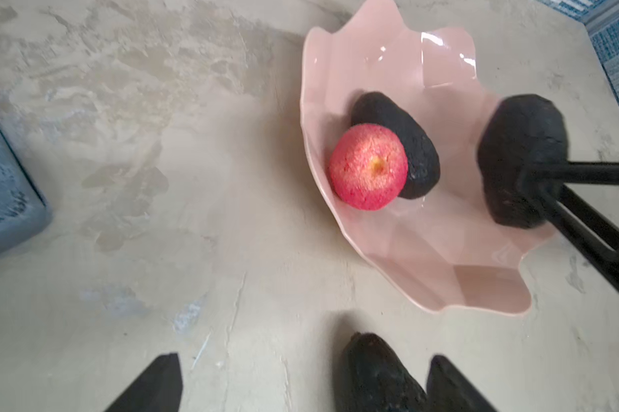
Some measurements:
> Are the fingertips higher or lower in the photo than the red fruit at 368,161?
Lower
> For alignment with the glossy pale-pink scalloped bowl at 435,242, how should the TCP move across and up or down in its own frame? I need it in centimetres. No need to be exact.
Right 12 cm / down 9 cm
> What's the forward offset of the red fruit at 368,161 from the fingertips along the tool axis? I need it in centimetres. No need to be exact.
14 cm
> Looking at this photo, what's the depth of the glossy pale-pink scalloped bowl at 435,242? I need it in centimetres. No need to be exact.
30 cm
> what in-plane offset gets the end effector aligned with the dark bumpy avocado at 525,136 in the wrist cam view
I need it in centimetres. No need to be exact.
Right 15 cm / up 1 cm
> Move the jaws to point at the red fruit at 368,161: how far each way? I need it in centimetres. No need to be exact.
Right 5 cm / up 0 cm
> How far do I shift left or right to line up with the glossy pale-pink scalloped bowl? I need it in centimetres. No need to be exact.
Right 12 cm
